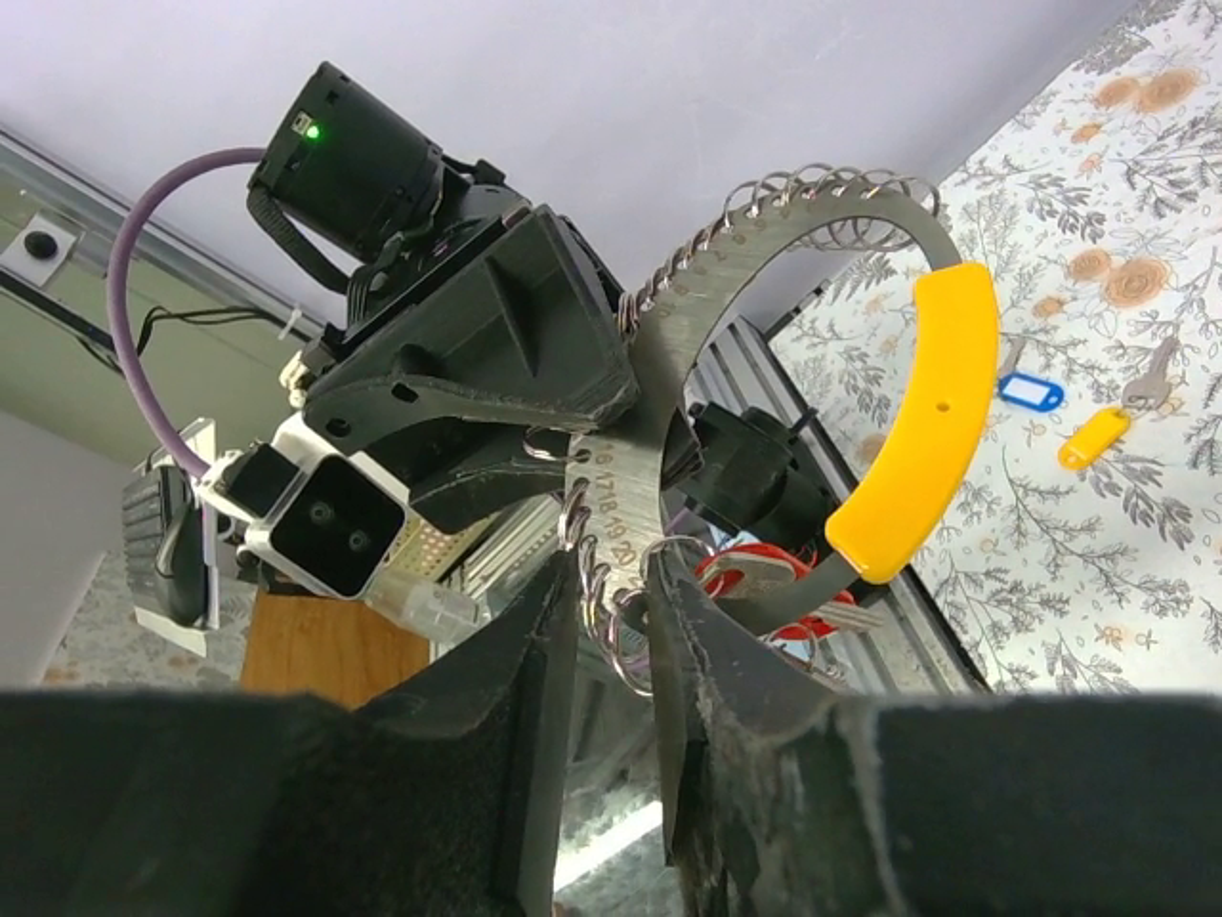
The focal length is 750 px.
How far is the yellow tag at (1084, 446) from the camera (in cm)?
45.3
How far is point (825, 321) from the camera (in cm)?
72.8
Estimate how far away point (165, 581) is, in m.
0.606
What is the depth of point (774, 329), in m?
0.824
